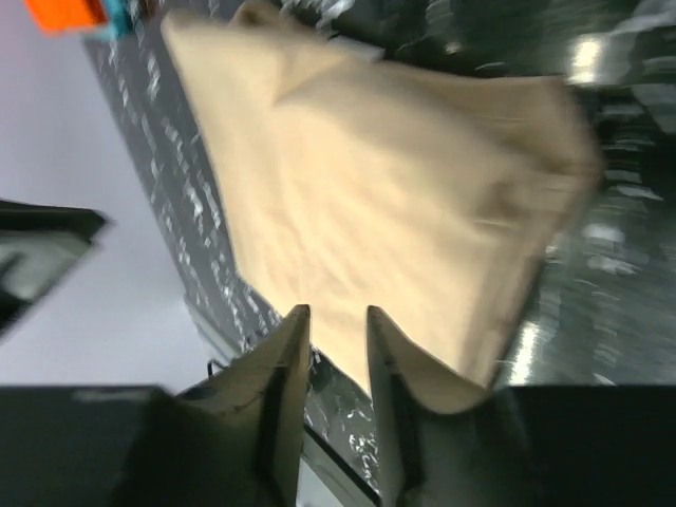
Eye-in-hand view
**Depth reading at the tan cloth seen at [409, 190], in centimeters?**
16.9

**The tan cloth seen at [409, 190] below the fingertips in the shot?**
no

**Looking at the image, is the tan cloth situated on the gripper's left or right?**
right

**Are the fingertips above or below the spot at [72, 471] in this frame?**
above

